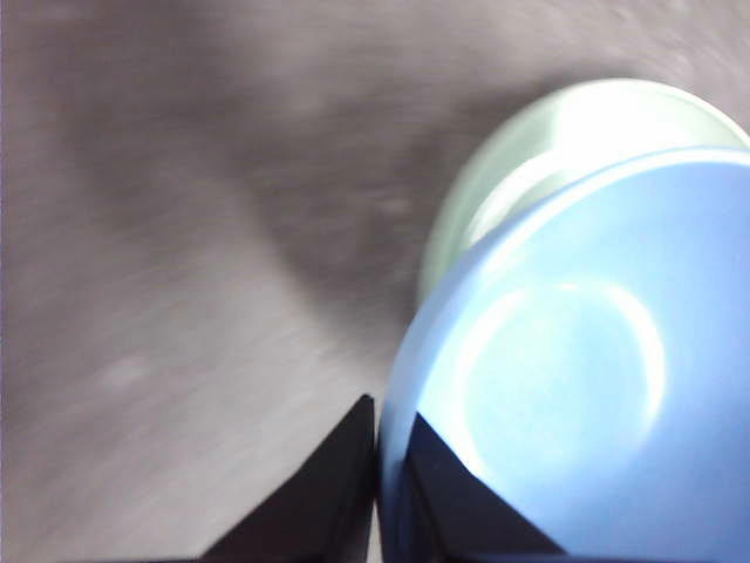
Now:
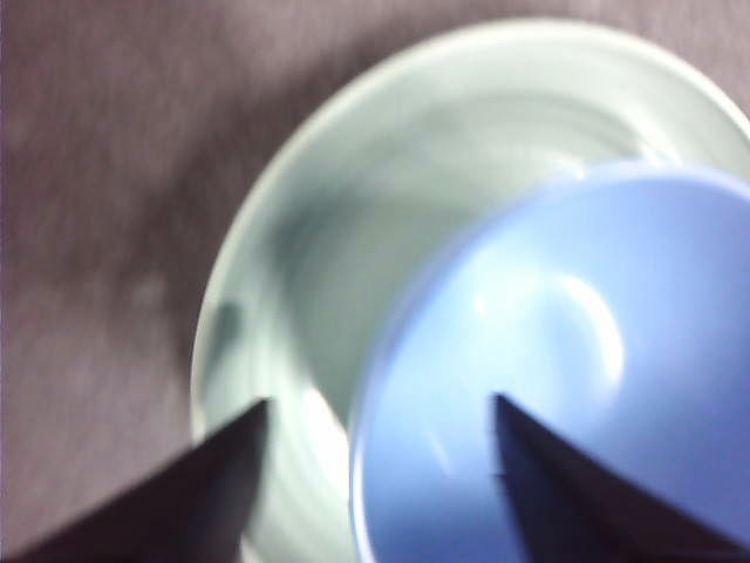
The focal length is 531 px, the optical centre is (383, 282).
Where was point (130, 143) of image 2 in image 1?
[406, 113]
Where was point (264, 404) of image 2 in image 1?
on the gripper
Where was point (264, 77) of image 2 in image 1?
[486, 89]
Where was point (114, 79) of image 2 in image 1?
[405, 74]
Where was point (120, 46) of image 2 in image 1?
[412, 56]
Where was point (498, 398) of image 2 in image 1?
on the gripper
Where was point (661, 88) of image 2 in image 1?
[719, 138]
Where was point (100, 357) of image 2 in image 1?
[361, 240]
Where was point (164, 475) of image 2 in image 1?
on the gripper
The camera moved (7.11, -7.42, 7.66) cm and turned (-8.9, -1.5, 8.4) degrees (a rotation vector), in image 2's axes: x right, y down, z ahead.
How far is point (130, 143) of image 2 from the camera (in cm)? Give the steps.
Match in image 1: (406, 113)
Lens distortion: small
Without the rotation = (406, 113) rotated by (8.9, 1.5, -8.4) degrees = (389, 14)
Shift in x = 389 - 130 = 259 px
Pixels from centre = 389 - 383 = 6 px
Depth = (focal length × move right - pixels from centre × move ahead) / shift = (531 × 7.11 - 6 × 7.66) / 259 = (3775.41 - 45.96) / 259 = 3729.45 / 259 = 14.4 cm
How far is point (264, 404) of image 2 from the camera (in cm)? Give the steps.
Match in image 1: it moves with the camera, so can't triangulate
Depth by eye ≈ 11.7 cm
